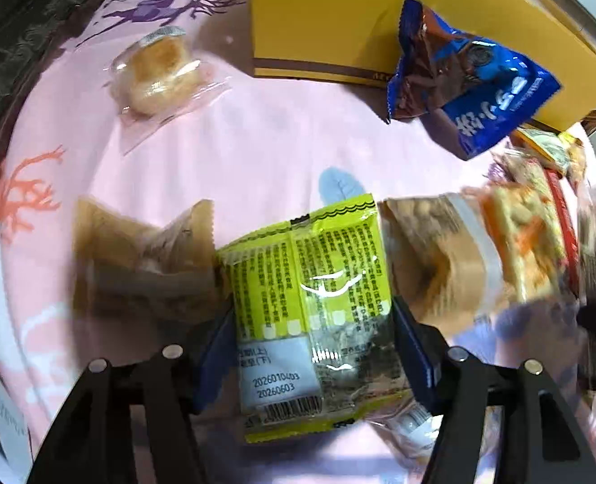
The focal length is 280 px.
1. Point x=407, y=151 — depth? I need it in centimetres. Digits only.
17.3
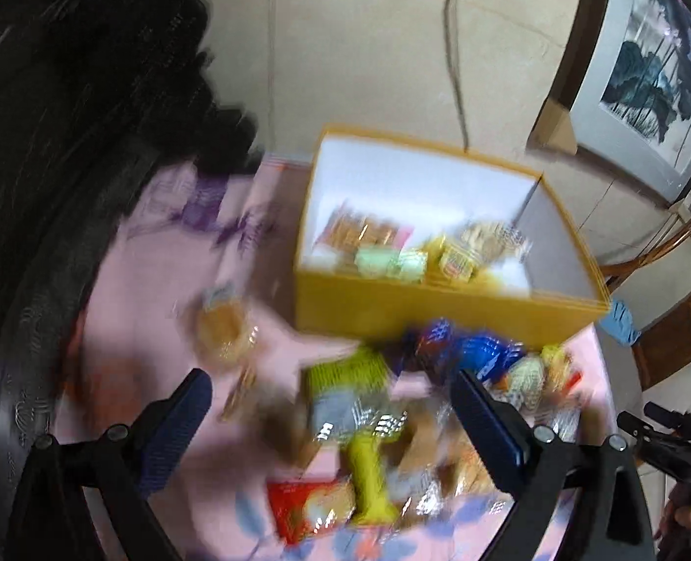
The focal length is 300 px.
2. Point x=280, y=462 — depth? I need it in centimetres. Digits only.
23.3
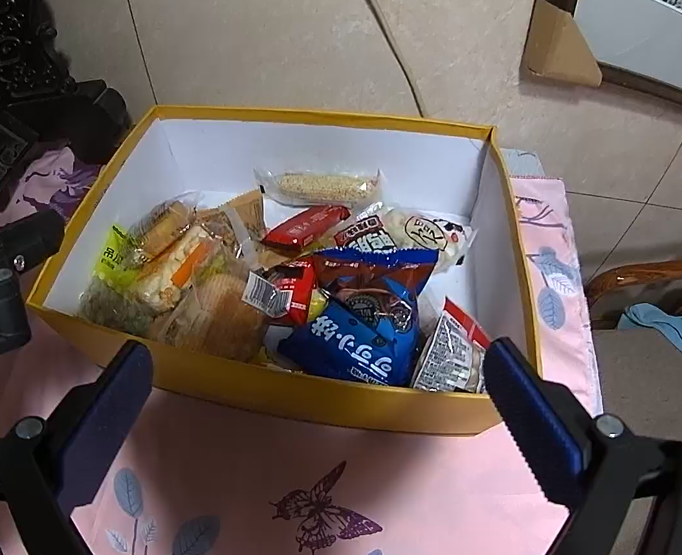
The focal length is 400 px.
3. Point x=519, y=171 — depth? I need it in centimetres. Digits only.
45.6
